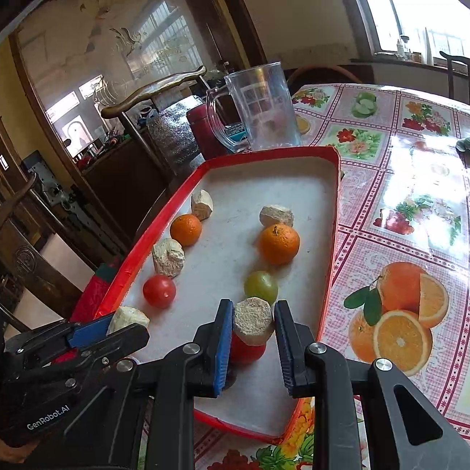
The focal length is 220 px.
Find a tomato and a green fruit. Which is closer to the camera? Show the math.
Tomato: at (158, 291), depth ≈ 18.3 cm
Green fruit: at (261, 284), depth ≈ 16.0 cm
Compare the depths: 16.0 < 18.3
Closer: green fruit
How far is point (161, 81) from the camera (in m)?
0.559
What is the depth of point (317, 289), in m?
0.165
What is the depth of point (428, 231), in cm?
16.3
